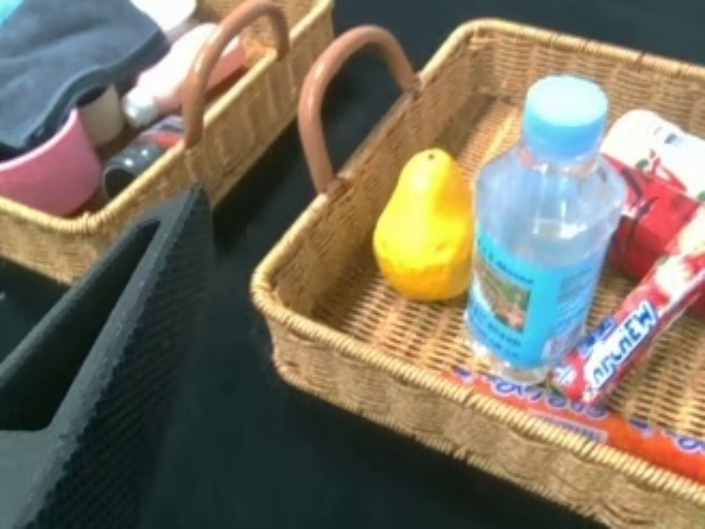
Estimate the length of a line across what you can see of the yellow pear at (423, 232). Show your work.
Real size ~ 8.4 cm
Endpoints: (423, 153), (423, 298)
Size in pixels = 298 - 153 = 145 px
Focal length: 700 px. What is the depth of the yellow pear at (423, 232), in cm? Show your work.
Depth = focal length * real size / size in pixels = 700 * 8.4 / 145 = 40.6 cm
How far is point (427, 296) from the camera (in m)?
0.413
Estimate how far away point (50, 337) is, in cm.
9.0
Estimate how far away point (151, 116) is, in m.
0.539
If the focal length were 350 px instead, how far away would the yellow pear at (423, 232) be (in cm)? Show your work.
Depth = focal length * real size / size in pixels = 350 * 8.4 / 145 = 20.3 cm
